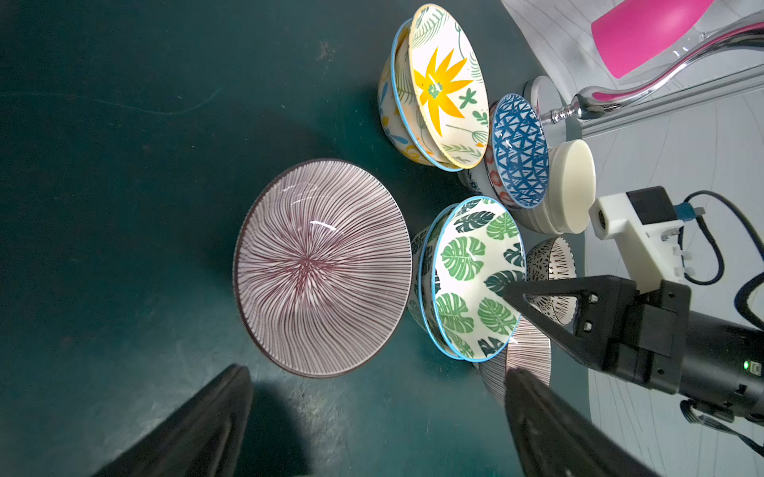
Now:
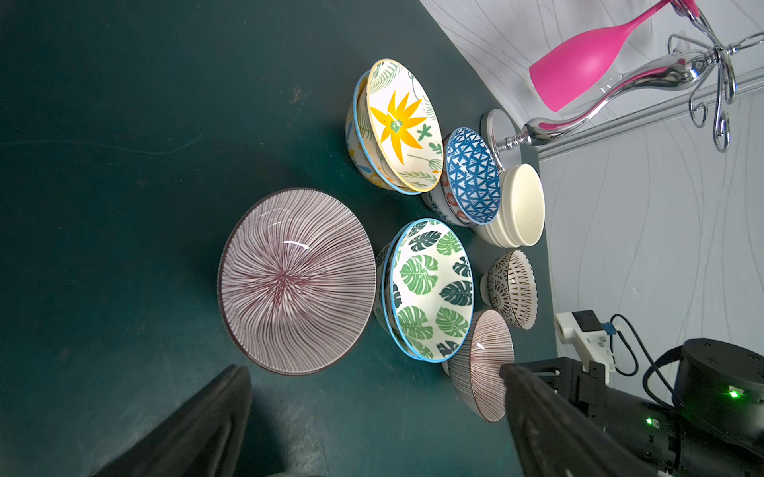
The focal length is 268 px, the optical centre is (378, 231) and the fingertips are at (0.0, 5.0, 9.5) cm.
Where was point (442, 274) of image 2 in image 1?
[489, 260]
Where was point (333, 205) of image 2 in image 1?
[366, 181]
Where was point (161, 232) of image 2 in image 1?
[171, 207]
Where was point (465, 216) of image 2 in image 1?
[509, 197]
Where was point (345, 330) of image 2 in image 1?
[375, 324]
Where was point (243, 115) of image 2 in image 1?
[263, 71]
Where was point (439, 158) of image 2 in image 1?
[485, 129]
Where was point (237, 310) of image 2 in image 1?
[256, 297]
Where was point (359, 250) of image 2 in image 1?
[392, 234]
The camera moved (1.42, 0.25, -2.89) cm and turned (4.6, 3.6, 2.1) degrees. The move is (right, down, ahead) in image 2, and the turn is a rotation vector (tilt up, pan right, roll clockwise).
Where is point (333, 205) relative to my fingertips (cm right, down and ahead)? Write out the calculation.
Same point in image 1: (366, 181)
Lens distortion: small
Without the rotation = (366, 181) rotated by (-4.6, -3.6, -2.1) degrees = (348, 204)
Disparity in x = 348 − 333 = 15 px
Pixels from centre = 348 − 378 = -30 px
Depth = (focal length × move right − pixels from centre × move ahead) ÷ disparity = (268 × 1.42 − (-30) × (-2.89)) ÷ 15 = (380.56 − 86.7) ÷ 15 = 293.86 ÷ 15 = 19.6 cm
Right of the camera = (x − centre x) × depth ÷ focal length = (333 − 378) × 19.6 ÷ 268 = -3.3 cm
Down from the camera = (y − centre y) × depth ÷ focal length = (205 − 231) × 19.6 ÷ 268 = -1.9 cm
Offset = (right, down, depth) − fingertips = (-3.3, -1.9, 19.6) − (0.0, 5.0, 9.5) = (-3.3, -6.9, 10.1) cm
If I closed now, would that point be between the fingertips? no
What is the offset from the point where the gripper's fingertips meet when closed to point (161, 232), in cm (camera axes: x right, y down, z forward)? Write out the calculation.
Same point in image 1: (171, 207)
Lens distortion: small
Without the rotation = (171, 207) rotated by (-4.6, -3.6, -2.1) degrees = (143, 236)
Disparity in x = 143 − 161 = -18 px
Pixels from centre = 143 − 378 = -235 px
Depth = (focal length × move right − pixels from centre × move ahead) ÷ disparity = (268 × 1.42 − (-235) × (-2.89)) ÷ (-18) = (380.56 − 679.15) ÷ (-18) = -298.59 ÷ (-18) = 16.6 cm
Right of the camera = (x − centre x) × depth ÷ focal length = (161 − 378) × 16.6 ÷ 268 = -13.4 cm
Down from the camera = (y − centre y) × depth ÷ focal length = (232 − 231) × 16.6 ÷ 268 = 0.1 cm
Offset = (right, down, depth) − fingertips = (-13.4, 0.1, 16.6) − (0.0, 5.0, 9.5) = (-13.4, -4.9, 7.1) cm
If I closed now, would that point be between the fingertips? no
